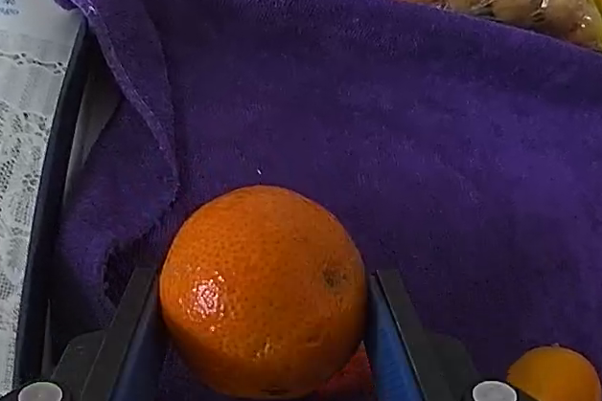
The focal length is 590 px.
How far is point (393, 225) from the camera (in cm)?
19.2
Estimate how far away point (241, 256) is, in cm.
10.1
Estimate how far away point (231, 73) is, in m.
0.214
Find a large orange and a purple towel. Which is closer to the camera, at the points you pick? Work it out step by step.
Large orange: pixel (262, 283), depth ≈ 9.8 cm
Purple towel: pixel (479, 158), depth ≈ 22.5 cm
Comparison: 9.8 < 22.5
Closer to the camera: large orange
